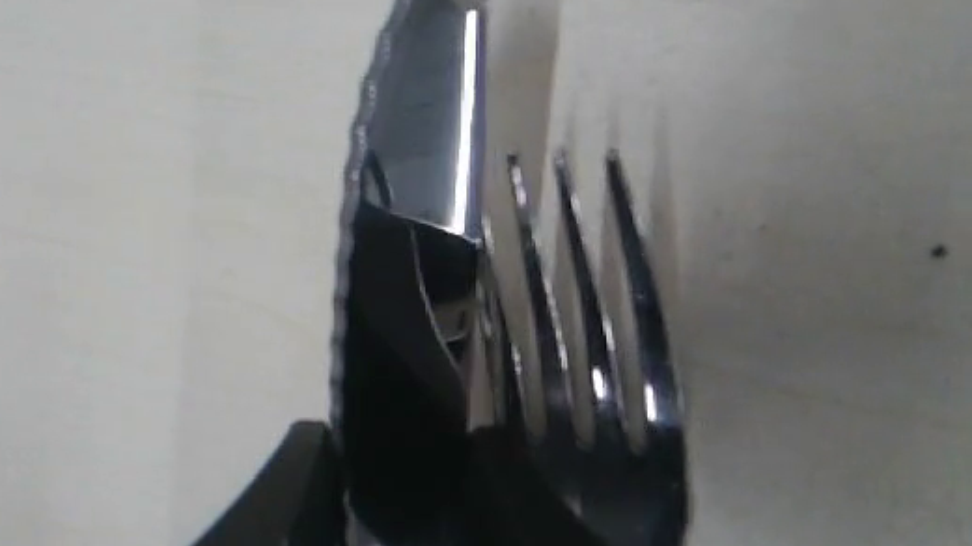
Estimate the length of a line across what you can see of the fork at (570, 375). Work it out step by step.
Physical size ~ 2.2 cm
Endpoints: (499, 386), (671, 360)
Size in the image = sqrt((671 - 499)**2 + (386 - 360)**2) = 174 px
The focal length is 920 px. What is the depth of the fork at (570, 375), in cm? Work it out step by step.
Depth = focal length * physical size / size in the image = 920 * 2.2 / 174 = 11.6 cm
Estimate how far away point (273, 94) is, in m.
0.14
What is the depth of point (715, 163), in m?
0.12
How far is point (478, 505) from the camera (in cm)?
9.4
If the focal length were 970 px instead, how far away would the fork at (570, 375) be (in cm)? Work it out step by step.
Depth = focal length * physical size / size in the image = 970 * 2.2 / 174 = 12.3 cm
